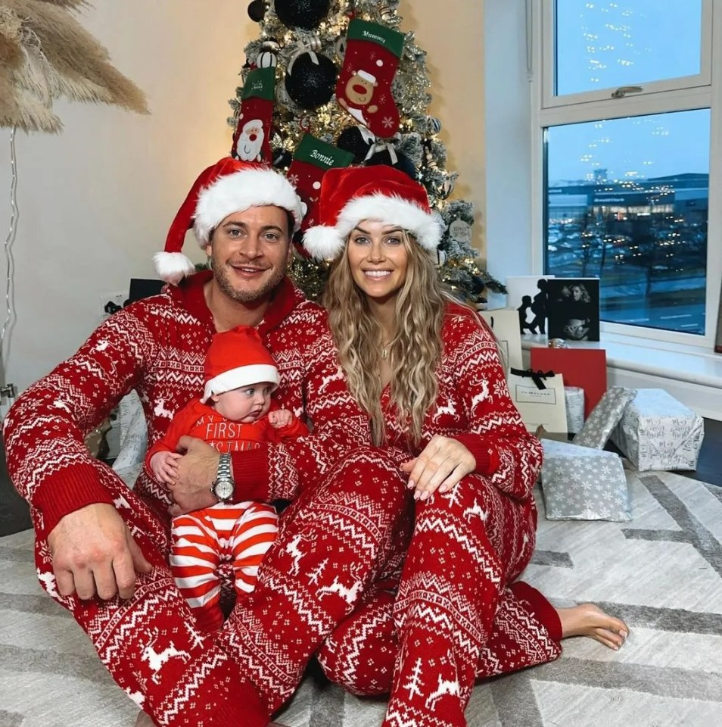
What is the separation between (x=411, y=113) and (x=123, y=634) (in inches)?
94.5

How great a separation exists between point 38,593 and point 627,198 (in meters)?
2.93

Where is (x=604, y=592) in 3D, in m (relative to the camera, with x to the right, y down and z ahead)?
(0.58, 0.54, 1.84)

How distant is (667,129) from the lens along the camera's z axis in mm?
3342

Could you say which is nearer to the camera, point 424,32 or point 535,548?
point 535,548

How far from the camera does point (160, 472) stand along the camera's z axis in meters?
1.55

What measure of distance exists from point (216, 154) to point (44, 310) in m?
1.13

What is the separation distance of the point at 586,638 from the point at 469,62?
273 cm

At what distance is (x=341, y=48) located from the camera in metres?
2.95

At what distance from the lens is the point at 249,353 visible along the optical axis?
1.62 m

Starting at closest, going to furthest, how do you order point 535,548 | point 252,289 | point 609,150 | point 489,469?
point 489,469 < point 252,289 < point 535,548 < point 609,150

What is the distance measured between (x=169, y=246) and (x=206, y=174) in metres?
0.20

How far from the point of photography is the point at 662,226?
136 inches

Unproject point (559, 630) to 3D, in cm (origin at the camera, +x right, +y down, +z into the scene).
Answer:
(40, 53, 155)

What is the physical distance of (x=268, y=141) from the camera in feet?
9.61

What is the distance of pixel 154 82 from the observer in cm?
360

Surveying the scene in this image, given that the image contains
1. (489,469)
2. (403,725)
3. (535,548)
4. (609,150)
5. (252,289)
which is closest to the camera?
(403,725)

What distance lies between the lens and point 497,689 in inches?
57.9

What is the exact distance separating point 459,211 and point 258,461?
2.03 meters

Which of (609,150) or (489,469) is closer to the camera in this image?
(489,469)

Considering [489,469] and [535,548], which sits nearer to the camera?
[489,469]

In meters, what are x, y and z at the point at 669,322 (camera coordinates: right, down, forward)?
(1.39, -0.19, 3.48)

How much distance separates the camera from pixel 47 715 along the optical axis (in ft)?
4.72
